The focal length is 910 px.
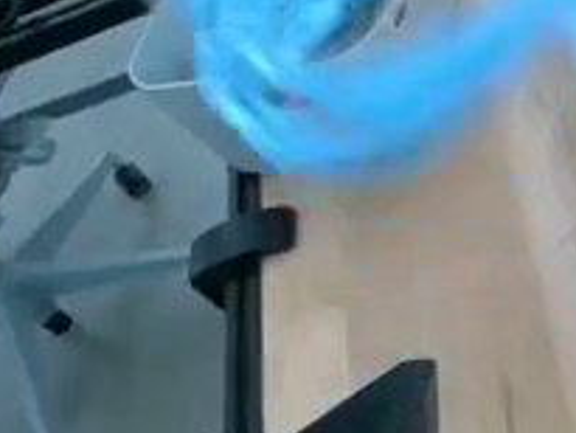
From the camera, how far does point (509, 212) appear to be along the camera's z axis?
0.42 metres

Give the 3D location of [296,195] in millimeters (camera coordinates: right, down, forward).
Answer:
(7, -11, 501)

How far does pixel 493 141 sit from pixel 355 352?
0.419 feet

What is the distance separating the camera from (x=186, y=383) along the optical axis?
1.59 m

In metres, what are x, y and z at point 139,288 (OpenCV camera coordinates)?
(-0.258, 0.133, 1.774)

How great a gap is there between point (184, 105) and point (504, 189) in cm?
16.6

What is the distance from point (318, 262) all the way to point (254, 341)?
0.05m

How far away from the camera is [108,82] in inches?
88.00

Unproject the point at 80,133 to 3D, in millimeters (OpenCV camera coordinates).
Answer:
(-434, -180, 2156)

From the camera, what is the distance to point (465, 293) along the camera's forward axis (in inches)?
16.14

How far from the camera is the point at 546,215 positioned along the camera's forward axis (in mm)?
411

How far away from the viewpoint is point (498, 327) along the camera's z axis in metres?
0.39

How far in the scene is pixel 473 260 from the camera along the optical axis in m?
0.42

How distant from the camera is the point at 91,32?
0.68 meters

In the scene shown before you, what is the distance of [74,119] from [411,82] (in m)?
2.01

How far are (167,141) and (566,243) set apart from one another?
164.6cm

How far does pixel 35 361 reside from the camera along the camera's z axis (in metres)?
1.68

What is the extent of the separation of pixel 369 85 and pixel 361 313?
19.1 cm
